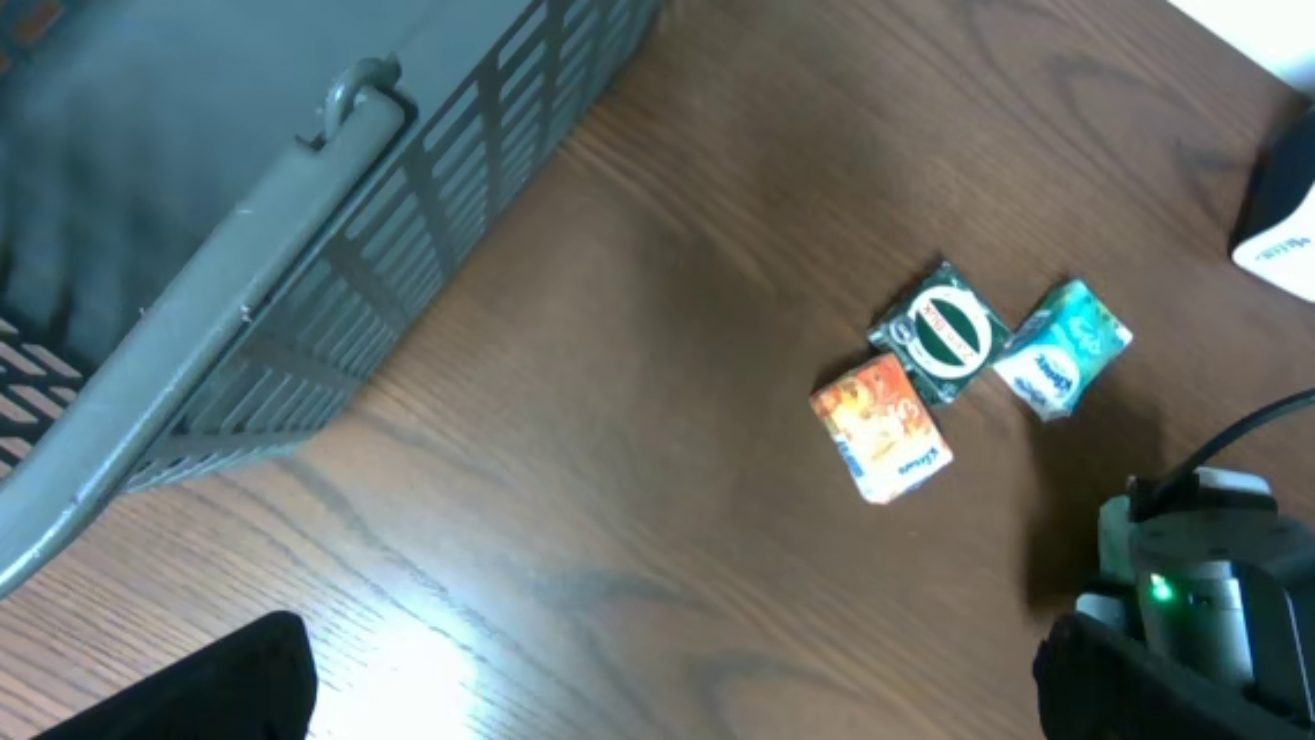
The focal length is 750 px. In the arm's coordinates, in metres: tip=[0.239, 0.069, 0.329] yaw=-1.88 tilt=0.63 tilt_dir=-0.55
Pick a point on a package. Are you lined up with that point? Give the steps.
Package: at (872, 410)
Spot straight below the gripper: (564, 537)
Error right in the image ≈ 0.170 m
Error up in the image ≈ 0.074 m
Image right, in the arm's axes = (cos(yaw), sin(yaw)) = (cos(-1.88), sin(-1.88)) = (-0.304, -0.953)
Image up, in the arm's axes = (-sin(yaw), cos(yaw)) = (0.953, -0.304)
Move = error right · image right + error up · image up = 0.170 · (-0.304, -0.953) + 0.074 · (0.953, -0.304) = (0.019, -0.185) m
New position = tip + move = (0.239, 0.069) + (0.019, -0.185) = (0.258, -0.116) m
Length of the move = √(0.019² + (-0.185)²) = 0.186 m
Lined up (within 0.02 m)? 0.186 ≥ 0.02, so no
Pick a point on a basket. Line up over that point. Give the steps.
Basket: at (132, 368)
Spot straight below the gripper: (564, 537)
Error right in the image ≈ -0.107 m
Error up in the image ≈ 0.048 m
Image right, in the arm's axes = (cos(yaw), sin(yaw)) = (cos(-1.88), sin(-1.88)) = (-0.304, -0.953)
Image up, in the arm's axes = (-sin(yaw), cos(yaw)) = (0.953, -0.304)
Move = error right · image right + error up · image up = -0.107 · (-0.304, -0.953) + 0.048 · (0.953, -0.304) = (0.078, 0.087) m
New position = tip + move = (0.239, 0.069) + (0.078, 0.087) = (0.317, 0.156) m
Length of the move = √(0.078² + 0.087²) = 0.117 m
Lined up before moving (within 0.02 m)? 0.117 ≥ 0.02, so no
